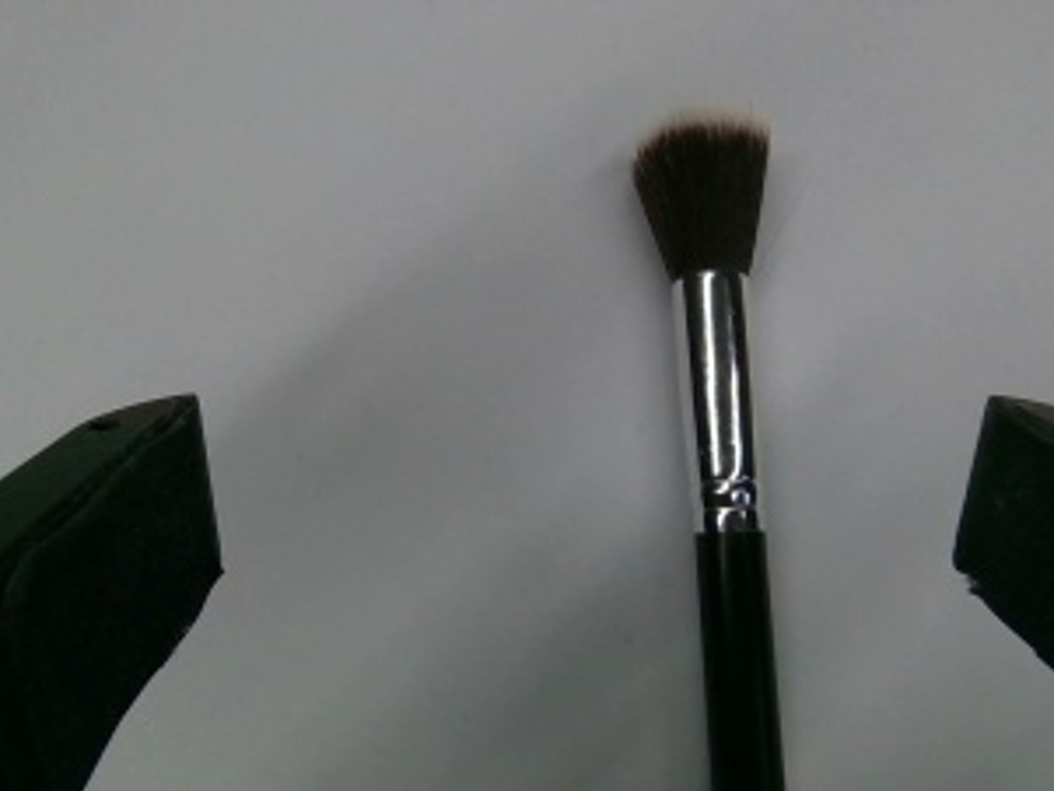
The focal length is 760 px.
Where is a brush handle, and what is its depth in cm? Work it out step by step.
Pixel: (730, 575)
Opposite edges: (709, 688), (775, 684)
Size in the image = √((775 − 709)² + (688 − 684)²) = 66 px
Real size ≈ 1.1 cm
Depth = focal length × real size / size in the image = 760 × 1.1 / 66 = 12.7 cm
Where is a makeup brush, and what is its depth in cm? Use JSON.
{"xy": [702, 159], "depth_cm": 13.8}
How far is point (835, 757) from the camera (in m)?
0.130
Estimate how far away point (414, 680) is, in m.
0.140
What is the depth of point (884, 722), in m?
0.131
